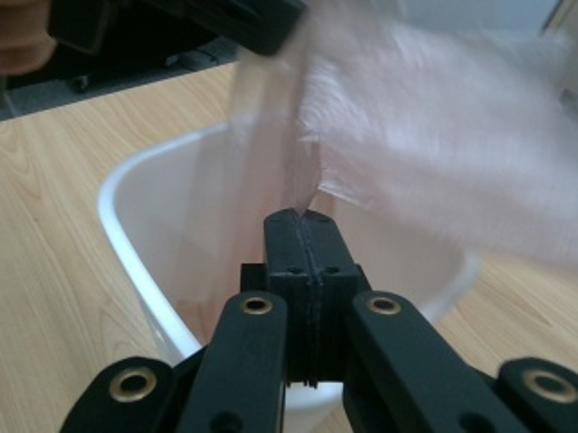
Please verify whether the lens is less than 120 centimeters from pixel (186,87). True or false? true
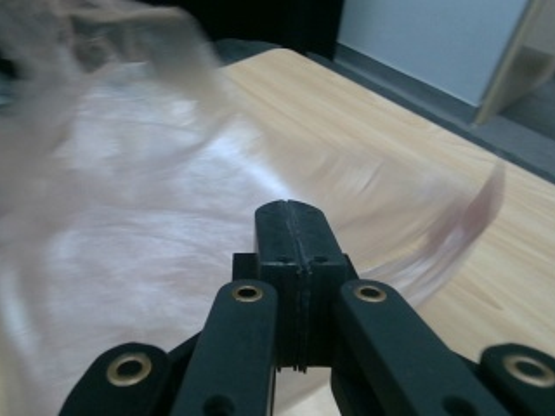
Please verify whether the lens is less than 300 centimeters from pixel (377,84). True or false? true
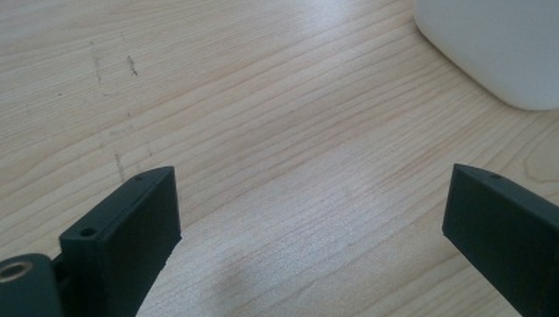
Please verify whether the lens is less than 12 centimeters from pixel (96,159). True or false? false
